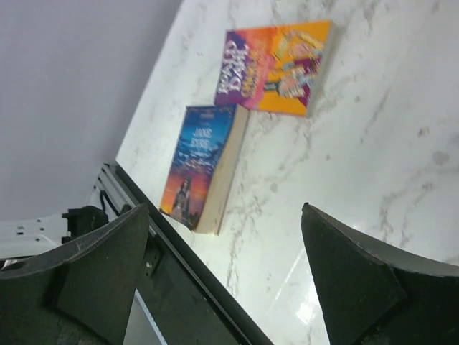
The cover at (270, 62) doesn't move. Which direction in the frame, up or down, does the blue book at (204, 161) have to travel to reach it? up
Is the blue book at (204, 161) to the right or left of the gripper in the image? left
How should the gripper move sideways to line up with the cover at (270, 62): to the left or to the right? right
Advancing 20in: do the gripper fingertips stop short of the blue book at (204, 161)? No.
